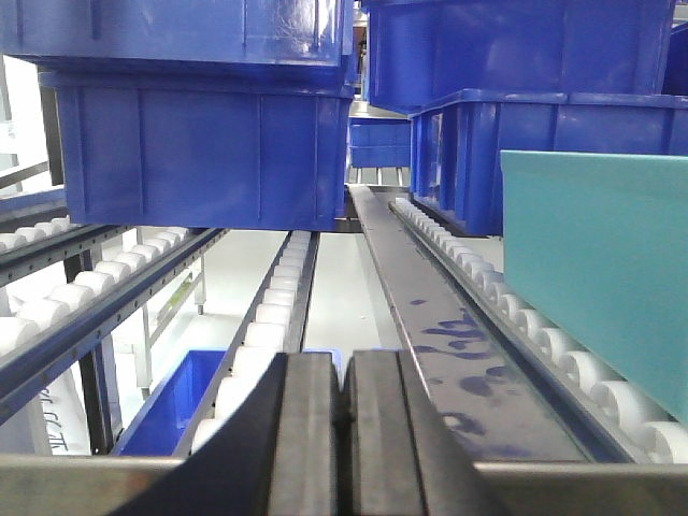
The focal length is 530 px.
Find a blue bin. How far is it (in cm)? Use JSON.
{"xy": [433, 48], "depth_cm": 87.5}
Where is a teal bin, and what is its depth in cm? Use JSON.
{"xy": [596, 223], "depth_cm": 26.2}
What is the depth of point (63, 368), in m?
0.332
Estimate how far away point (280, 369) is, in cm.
10.3
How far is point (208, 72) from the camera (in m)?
0.548
